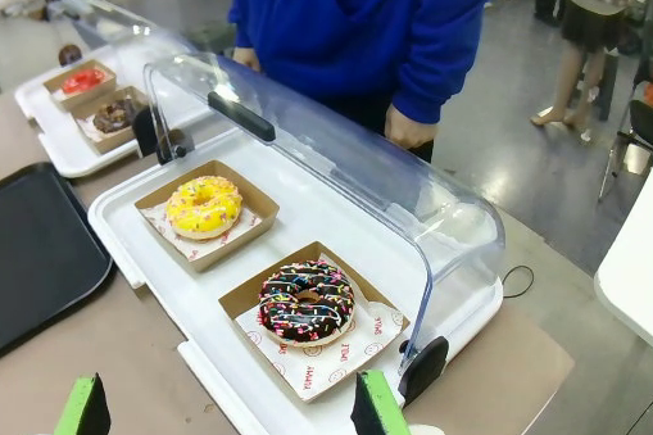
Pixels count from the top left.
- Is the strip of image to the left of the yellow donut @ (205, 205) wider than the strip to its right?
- no
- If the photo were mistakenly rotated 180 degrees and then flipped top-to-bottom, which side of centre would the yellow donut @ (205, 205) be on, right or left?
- right
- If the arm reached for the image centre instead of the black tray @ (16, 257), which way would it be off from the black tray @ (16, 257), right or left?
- right
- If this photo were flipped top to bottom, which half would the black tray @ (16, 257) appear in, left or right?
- left
